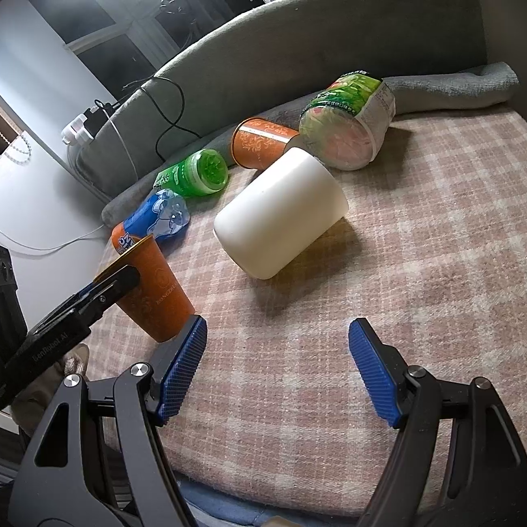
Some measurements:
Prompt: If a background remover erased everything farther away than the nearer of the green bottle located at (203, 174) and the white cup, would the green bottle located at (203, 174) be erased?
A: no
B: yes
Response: B

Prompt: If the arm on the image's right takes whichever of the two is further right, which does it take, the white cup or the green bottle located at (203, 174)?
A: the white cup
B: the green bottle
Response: A

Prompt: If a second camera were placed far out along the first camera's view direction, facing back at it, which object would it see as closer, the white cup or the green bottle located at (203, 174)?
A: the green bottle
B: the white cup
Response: A

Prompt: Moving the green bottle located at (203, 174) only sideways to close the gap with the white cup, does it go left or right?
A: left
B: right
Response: B

